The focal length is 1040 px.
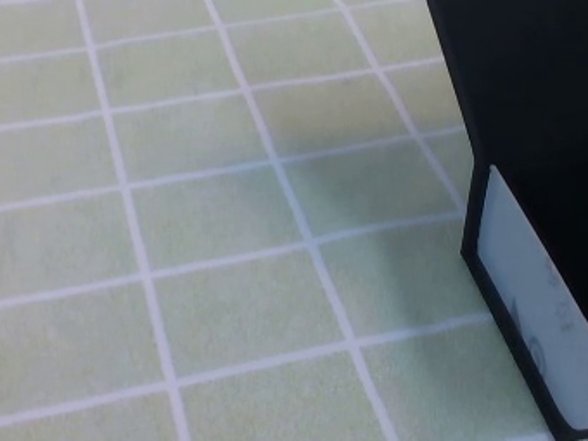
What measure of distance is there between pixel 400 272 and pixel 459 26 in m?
0.076

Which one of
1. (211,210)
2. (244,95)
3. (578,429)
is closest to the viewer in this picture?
(578,429)

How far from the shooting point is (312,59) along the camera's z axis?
0.376 meters

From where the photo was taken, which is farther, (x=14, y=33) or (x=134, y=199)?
(x=14, y=33)

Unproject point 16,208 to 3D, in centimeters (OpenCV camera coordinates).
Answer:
(-8.4, -0.4, 31.7)

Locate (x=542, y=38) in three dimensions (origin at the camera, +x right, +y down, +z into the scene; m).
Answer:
(0.062, -0.045, 0.261)

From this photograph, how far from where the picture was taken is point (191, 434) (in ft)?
0.846

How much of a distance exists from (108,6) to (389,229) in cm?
15.8

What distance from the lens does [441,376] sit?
0.272 m

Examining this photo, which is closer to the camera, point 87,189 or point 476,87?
point 476,87

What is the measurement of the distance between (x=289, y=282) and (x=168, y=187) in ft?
0.182

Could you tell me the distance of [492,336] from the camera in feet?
0.926

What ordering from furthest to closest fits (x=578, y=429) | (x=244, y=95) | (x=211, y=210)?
(x=244, y=95), (x=211, y=210), (x=578, y=429)

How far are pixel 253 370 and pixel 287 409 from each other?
1.5 centimetres

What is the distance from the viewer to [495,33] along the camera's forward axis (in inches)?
10.18

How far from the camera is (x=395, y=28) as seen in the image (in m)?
0.391

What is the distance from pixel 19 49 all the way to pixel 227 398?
0.577 ft

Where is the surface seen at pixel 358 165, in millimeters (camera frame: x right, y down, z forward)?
(21, -18, 333)

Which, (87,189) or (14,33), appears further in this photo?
(14,33)

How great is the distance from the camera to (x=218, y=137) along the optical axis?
1.124ft

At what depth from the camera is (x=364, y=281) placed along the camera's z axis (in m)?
0.296

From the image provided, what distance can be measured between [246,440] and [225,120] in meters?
0.128

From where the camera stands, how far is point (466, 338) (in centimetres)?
28.2
